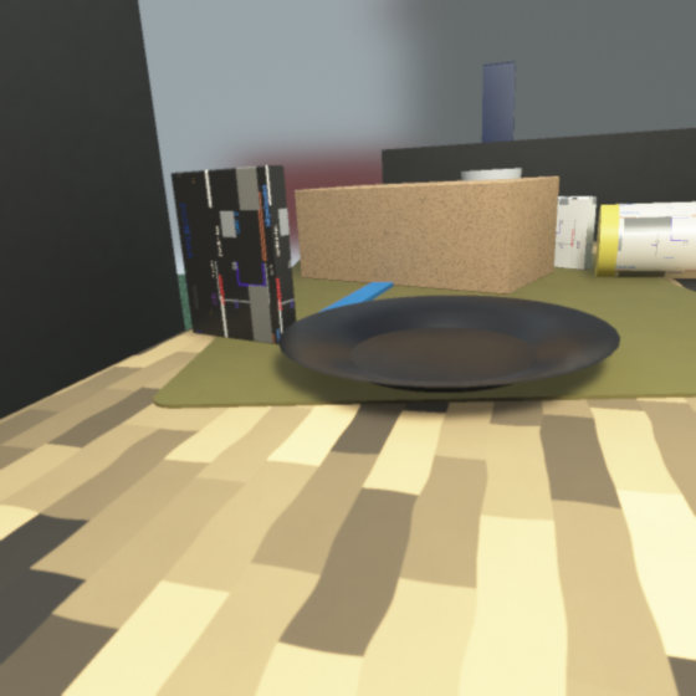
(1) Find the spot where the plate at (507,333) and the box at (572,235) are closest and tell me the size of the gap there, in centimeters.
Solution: about 23 cm
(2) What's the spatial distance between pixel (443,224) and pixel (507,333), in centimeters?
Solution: about 18 cm
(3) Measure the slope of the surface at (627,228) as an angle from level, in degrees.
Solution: about 63°
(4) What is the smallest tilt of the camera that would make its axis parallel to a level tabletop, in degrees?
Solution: about 17°
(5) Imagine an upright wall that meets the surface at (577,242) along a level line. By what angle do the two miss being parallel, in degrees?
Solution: about 0°
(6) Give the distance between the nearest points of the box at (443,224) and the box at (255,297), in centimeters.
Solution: about 19 cm
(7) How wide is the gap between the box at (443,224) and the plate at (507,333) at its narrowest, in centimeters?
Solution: about 9 cm
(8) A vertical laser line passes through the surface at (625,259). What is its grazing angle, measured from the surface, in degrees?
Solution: about 22°
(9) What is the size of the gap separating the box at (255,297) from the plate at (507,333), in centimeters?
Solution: about 1 cm
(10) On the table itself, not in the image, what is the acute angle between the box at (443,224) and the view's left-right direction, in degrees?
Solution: about 37°
